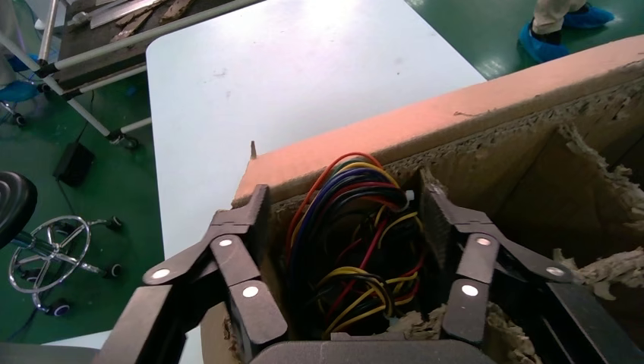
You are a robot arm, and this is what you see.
### If you measured from the camera, would the white table at (288, 83) or the spot at (150, 152) be closer? Reply in plain English. Write skip for anything that's not in the picture.
The white table at (288, 83) is nearer the lens.

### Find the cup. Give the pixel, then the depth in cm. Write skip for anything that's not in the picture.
skip

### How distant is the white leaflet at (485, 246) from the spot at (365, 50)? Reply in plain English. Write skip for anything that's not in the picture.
skip

